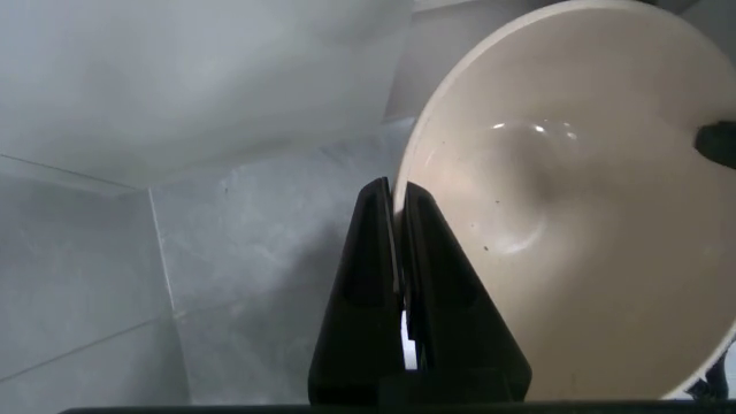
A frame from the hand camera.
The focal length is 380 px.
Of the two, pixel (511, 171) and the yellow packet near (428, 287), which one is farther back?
not in the image

Which is closer: pixel (114, 165), pixel (535, 51)?
pixel (535, 51)

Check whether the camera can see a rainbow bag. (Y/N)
N

Check whether the camera can see a grey tiled floor. (Y/N)
Y

